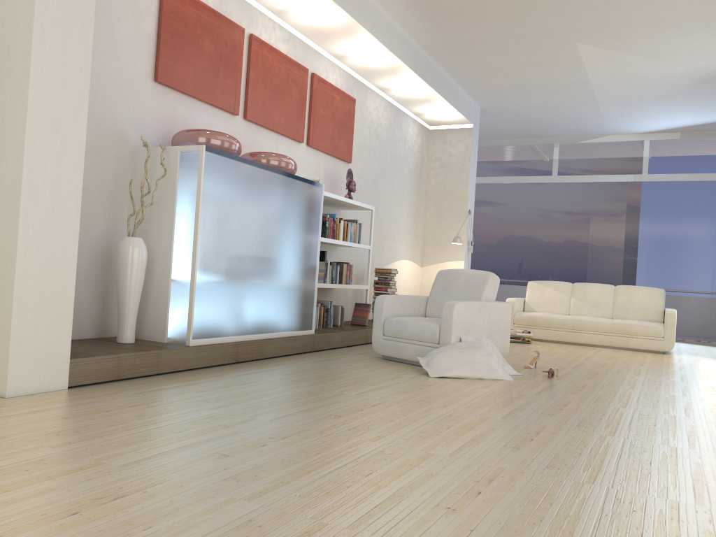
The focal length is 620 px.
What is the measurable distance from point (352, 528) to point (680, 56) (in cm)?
755

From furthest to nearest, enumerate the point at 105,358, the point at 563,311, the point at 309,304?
the point at 563,311 > the point at 309,304 > the point at 105,358

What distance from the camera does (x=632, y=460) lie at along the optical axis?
2676mm

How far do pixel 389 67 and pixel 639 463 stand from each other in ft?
19.0

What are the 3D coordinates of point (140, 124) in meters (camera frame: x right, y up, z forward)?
(-1.63, 1.08, 4.65)

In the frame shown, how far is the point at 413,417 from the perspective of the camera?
10.6ft

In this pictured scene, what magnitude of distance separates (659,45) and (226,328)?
588 cm

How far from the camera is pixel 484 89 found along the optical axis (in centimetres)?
908

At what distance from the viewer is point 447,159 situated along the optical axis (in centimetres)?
987

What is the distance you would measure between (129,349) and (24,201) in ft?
3.90

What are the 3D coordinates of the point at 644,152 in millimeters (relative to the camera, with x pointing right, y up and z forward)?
(5051, 2041, 10938)

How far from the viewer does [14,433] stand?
247 centimetres

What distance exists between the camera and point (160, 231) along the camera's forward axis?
14.5 ft

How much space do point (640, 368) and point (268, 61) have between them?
473cm

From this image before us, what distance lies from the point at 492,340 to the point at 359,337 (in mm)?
1650

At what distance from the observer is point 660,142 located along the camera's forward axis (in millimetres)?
11128

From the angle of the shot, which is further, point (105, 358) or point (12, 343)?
point (105, 358)

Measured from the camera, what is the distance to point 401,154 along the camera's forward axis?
9.05 meters

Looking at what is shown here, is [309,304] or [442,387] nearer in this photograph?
[442,387]

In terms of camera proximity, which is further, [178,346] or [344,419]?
[178,346]

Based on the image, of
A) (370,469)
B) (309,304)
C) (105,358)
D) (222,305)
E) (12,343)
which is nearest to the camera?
(370,469)

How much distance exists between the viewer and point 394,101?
8.74 metres

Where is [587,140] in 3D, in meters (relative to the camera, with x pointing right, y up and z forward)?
(4.21, 2.34, 11.37)
